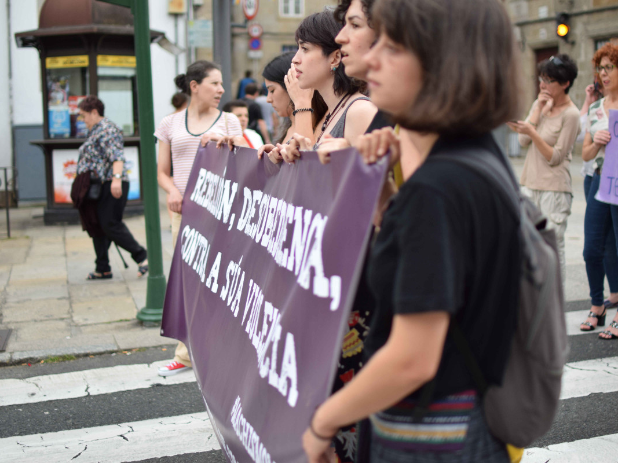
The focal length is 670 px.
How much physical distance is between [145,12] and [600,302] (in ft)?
14.8

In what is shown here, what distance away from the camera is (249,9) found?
24155mm

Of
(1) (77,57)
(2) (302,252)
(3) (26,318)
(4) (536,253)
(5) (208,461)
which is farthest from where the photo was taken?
(1) (77,57)

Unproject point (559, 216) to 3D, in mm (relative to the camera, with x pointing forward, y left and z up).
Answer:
(5290, -1965, 121)

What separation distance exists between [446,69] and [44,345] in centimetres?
479

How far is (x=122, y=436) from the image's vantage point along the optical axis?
149 inches

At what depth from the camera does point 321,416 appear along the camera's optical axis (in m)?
1.47

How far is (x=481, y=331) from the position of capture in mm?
1380

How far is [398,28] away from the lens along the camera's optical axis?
138 centimetres

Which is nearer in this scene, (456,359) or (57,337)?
(456,359)

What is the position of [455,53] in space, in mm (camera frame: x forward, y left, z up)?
(1343, -292, 355)

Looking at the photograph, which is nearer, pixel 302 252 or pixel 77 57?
pixel 302 252

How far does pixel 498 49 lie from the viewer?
1393 millimetres

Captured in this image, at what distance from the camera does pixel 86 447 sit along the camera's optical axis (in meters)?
3.63

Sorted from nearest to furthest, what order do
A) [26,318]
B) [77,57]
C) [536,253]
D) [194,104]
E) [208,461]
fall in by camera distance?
[536,253] < [208,461] < [194,104] < [26,318] < [77,57]

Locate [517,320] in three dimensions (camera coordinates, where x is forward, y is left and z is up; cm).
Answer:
(140, -43, -18)

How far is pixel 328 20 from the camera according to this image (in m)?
2.67

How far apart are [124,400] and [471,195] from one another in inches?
139

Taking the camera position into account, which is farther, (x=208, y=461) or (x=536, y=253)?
(x=208, y=461)

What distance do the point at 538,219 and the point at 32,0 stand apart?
590 inches

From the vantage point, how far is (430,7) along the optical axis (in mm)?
1359

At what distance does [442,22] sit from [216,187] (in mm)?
2112

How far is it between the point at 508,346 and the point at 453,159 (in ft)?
1.34
